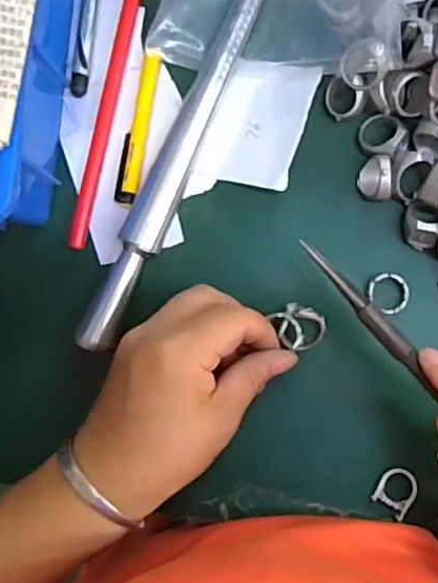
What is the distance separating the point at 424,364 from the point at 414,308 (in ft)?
0.244

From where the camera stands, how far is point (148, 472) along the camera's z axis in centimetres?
26.6

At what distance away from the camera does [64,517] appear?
27.3cm

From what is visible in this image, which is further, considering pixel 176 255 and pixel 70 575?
pixel 176 255

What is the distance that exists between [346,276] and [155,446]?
0.475 feet

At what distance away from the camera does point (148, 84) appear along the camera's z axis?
34.6 cm

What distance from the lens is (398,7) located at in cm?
31.4

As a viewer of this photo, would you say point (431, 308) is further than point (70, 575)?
Yes

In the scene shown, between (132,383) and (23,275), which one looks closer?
(132,383)

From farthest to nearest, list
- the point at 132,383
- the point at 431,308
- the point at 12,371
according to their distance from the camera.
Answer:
the point at 12,371, the point at 431,308, the point at 132,383

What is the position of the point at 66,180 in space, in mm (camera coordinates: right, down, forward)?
(-83, -61, 353)

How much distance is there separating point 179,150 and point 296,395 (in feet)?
0.499

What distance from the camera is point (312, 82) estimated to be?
0.330 meters

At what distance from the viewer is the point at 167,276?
344 mm

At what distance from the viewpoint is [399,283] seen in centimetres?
33.2

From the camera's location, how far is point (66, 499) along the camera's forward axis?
275 millimetres

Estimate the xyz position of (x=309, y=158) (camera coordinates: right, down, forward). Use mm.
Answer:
(53, -76, 343)

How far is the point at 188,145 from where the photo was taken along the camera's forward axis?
33.6cm

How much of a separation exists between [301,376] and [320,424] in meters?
0.029

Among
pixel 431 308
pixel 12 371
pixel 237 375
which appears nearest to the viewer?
pixel 237 375

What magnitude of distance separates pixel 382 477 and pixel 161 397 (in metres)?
0.145

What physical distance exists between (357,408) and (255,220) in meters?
0.123

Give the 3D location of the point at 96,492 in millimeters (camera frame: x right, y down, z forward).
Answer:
(-53, 90, 274)
